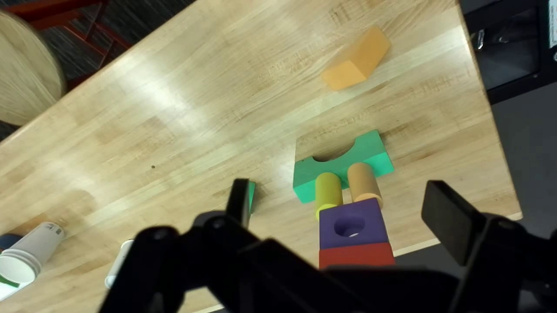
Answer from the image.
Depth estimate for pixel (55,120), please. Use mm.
approximately 566 mm
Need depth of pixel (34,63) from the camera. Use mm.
approximately 858 mm
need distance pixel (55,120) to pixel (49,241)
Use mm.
approximately 280 mm
